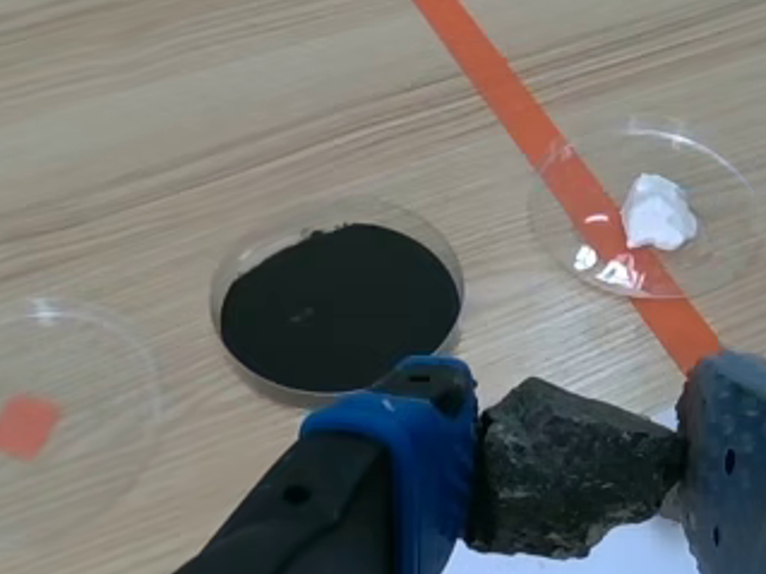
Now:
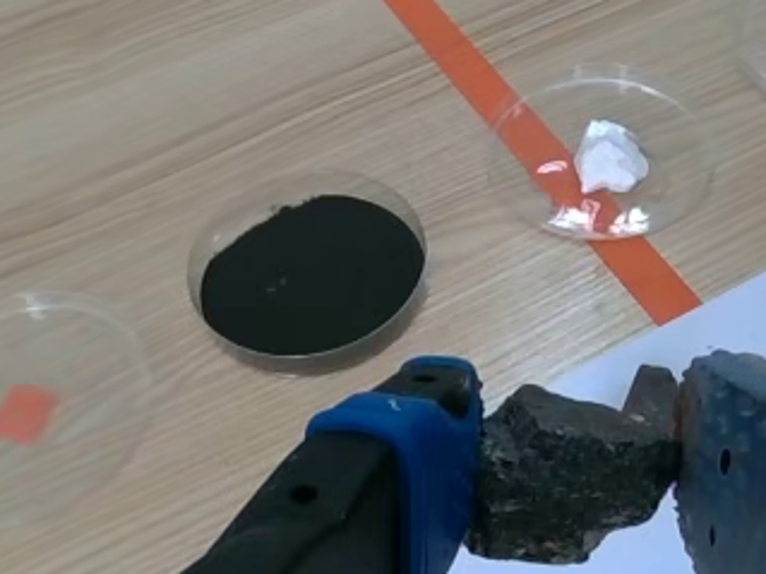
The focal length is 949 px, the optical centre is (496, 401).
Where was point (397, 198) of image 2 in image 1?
[434, 233]
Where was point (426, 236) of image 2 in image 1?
[462, 277]
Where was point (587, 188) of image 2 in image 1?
[632, 243]
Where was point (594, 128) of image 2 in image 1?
[644, 181]
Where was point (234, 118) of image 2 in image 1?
[269, 134]
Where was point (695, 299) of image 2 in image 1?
hidden
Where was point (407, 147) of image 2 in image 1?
[447, 182]
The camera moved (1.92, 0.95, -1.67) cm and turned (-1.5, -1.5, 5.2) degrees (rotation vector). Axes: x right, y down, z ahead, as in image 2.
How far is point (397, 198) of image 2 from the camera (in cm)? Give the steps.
In image 1: (434, 233)
Lens distortion: small
With the camera's turn undone = (434, 233) rotated by (1.5, 1.5, -5.2) degrees = (442, 213)
Shift in x = 442 − 397 = 45 px
Pixels from centre = 442 − 496 = -54 px
Depth = (focal length × move right − pixels from centre × move ahead) ÷ shift = (949 × 1.92 − (-54) × (-1.67)) ÷ 45 = (1822.08 − 90.18) ÷ 45 = 1731.9 ÷ 45 = 38.5 cm
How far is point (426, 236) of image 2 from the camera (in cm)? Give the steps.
In image 1: (462, 277)
Lens distortion: small
With the camera's turn undone = (462, 277) rotated by (1.5, 1.5, -5.2) degrees = (474, 254)
Shift in x = 474 − 426 = 48 px
Pixels from centre = 474 − 496 = -22 px
Depth = (focal length × move right − pixels from centre × move ahead) ÷ shift = (949 × 1.92 − (-22) × (-1.67)) ÷ 48 = (1822.08 − 36.74) ÷ 48 = 1785.34 ÷ 48 = 37.2 cm
